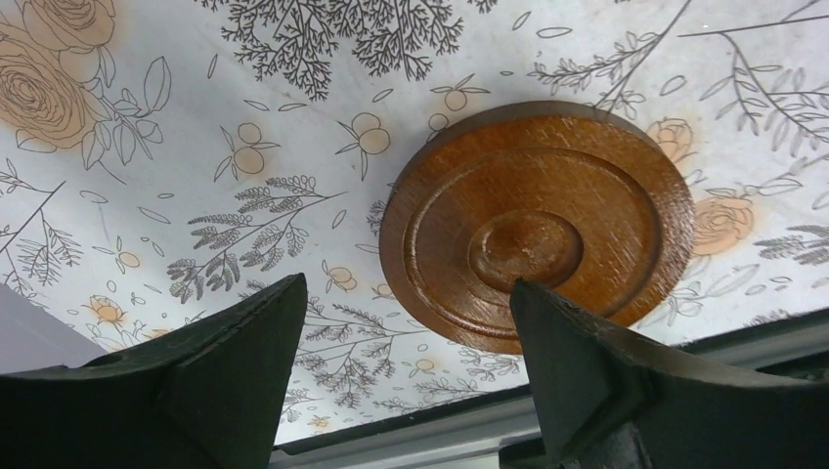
How far forward until the jaws are level with the round dark-brown wooden coaster near (543, 195)?
=> About 17 mm.
Would the gripper have to move left or right to meet the round dark-brown wooden coaster near (543, 195)?
=> Right.
